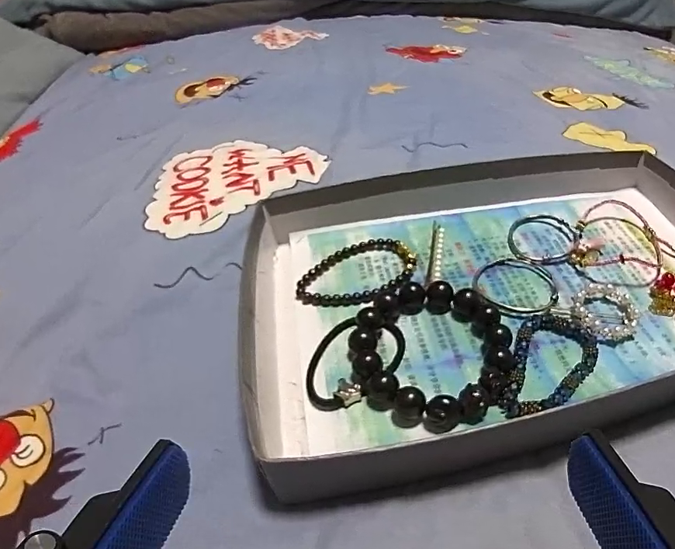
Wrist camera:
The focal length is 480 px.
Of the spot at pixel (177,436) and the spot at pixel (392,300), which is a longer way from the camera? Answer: The spot at pixel (392,300) is further away.
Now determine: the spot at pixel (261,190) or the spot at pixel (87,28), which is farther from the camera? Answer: The spot at pixel (87,28) sits farther back.
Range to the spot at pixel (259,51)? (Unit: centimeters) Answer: Maybe 76.1cm.
